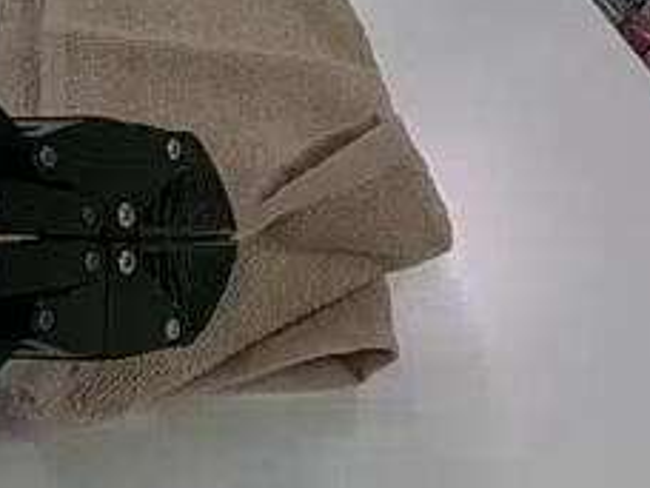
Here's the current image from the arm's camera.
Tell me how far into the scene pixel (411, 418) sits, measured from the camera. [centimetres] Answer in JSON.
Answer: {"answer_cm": 25.1}
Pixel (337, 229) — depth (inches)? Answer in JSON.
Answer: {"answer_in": 10.0}
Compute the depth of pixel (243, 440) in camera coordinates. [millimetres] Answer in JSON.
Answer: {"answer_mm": 228}
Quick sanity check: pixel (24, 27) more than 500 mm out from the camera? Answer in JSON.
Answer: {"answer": false}
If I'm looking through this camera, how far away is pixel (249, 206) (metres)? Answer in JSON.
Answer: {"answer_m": 0.259}
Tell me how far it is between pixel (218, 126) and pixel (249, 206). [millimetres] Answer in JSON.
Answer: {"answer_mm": 51}
